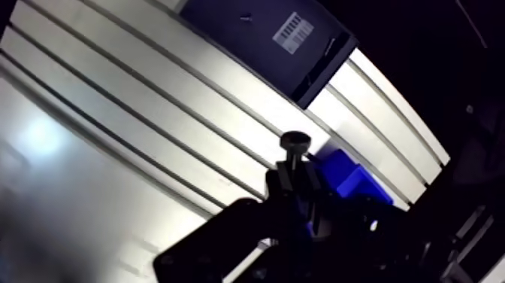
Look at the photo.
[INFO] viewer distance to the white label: 36.7 cm.
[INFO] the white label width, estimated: 3.8 cm.
